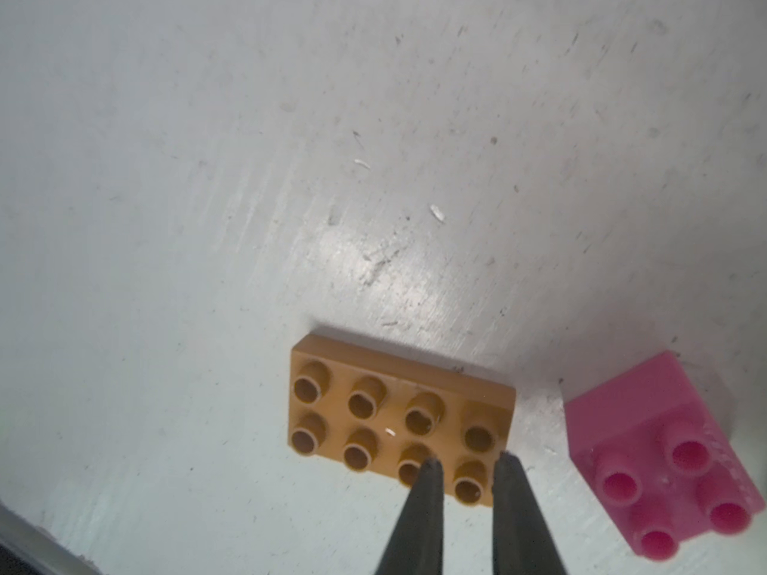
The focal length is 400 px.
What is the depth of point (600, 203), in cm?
9.2
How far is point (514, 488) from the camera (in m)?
0.079
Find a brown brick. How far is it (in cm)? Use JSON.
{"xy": [399, 417], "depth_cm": 11.1}
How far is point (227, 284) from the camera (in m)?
0.119
